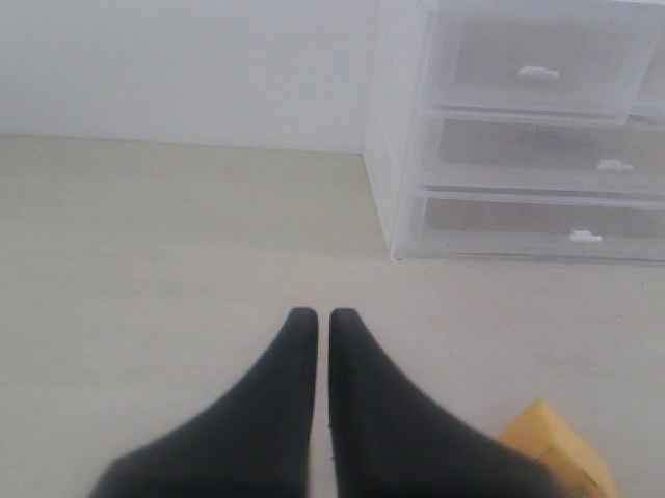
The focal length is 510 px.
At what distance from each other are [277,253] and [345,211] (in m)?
0.111

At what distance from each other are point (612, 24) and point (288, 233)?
1.071ft

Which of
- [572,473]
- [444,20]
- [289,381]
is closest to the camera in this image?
[289,381]

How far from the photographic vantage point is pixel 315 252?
0.492m

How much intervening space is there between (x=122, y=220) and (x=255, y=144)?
219 mm

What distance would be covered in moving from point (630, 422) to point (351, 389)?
35.4cm

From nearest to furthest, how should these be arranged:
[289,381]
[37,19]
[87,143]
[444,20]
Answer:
1. [289,381]
2. [444,20]
3. [37,19]
4. [87,143]

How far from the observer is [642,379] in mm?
387

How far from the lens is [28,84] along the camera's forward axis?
2.042ft

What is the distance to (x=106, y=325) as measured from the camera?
0.391 meters

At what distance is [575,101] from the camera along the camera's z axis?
1.401ft

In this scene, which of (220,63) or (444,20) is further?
(220,63)

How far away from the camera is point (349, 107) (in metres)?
0.650

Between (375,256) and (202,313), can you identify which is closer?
(202,313)

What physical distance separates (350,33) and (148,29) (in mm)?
233

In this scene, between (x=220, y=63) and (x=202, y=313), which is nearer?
(x=202, y=313)

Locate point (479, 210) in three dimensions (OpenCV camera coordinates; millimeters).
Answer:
(141, -15, 484)

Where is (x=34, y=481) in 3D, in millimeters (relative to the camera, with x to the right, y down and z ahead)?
(-164, 142, 285)

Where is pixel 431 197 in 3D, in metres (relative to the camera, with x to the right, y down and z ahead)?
(0.092, -0.026, 0.464)

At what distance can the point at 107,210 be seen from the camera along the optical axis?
532 mm

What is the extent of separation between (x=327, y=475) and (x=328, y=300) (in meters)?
0.156

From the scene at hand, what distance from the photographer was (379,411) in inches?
2.86

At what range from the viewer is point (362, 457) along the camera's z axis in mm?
59
